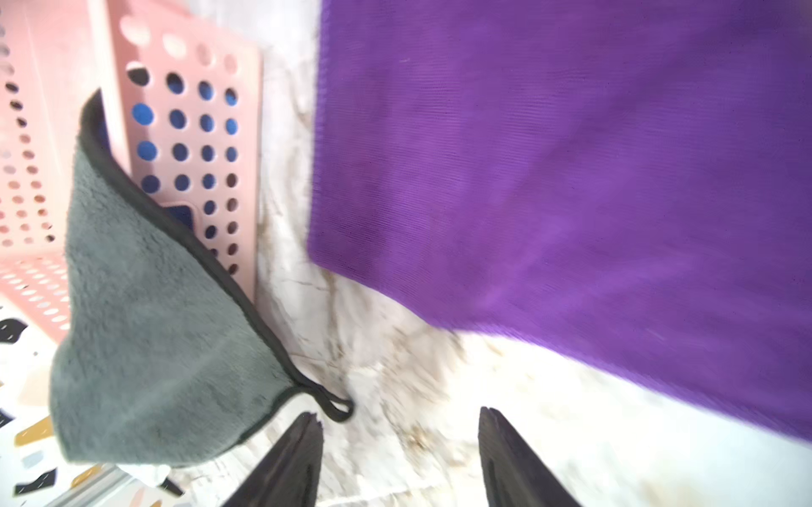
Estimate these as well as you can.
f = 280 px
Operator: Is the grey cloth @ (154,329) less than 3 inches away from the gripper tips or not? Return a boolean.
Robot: False
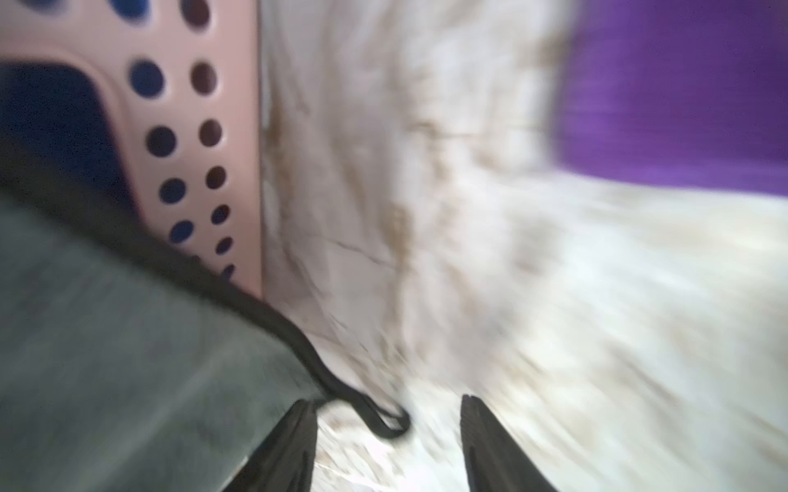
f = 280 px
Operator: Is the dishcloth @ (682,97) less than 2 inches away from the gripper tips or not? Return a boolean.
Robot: False
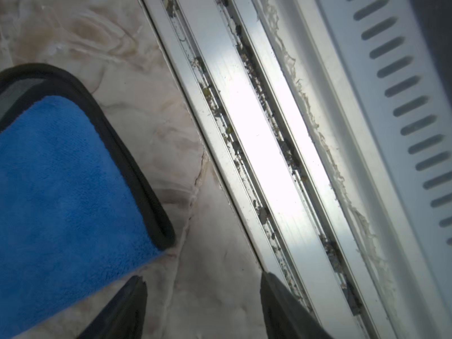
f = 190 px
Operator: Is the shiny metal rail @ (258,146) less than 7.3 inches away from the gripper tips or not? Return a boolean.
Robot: True
